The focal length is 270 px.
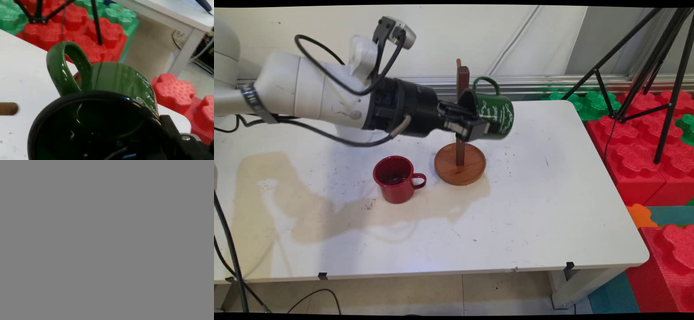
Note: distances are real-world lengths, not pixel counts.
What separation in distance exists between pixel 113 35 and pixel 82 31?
116mm

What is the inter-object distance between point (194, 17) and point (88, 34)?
47.2cm

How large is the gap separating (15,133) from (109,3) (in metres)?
0.816

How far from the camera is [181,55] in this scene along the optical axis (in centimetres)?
124.1

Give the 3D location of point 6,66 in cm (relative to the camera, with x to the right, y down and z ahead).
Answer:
(-23.3, -3.2, 64.3)

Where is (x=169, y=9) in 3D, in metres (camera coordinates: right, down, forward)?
(0.255, -0.288, 1.123)

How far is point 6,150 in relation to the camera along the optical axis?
490 mm

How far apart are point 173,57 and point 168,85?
3.916 feet

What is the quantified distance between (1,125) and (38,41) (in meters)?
0.409

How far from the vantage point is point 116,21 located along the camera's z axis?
3.526ft

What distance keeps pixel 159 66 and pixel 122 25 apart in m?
0.819

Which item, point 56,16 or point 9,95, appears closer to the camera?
point 9,95

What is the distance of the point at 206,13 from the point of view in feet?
3.936

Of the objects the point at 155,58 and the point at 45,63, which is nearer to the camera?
the point at 45,63

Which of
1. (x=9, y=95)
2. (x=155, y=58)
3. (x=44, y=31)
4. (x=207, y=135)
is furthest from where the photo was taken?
(x=155, y=58)

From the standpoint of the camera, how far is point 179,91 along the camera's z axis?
0.812 m

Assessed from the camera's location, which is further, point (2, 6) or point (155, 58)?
point (155, 58)

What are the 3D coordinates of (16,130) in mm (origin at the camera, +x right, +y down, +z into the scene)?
(-171, 97, 523)

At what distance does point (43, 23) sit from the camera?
35.65 inches

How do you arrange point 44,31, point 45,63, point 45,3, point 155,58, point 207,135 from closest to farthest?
1. point 45,63
2. point 207,135
3. point 44,31
4. point 45,3
5. point 155,58

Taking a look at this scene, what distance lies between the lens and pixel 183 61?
49.06 inches

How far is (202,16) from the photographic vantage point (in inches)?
45.63

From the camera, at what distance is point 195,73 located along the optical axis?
1946 mm
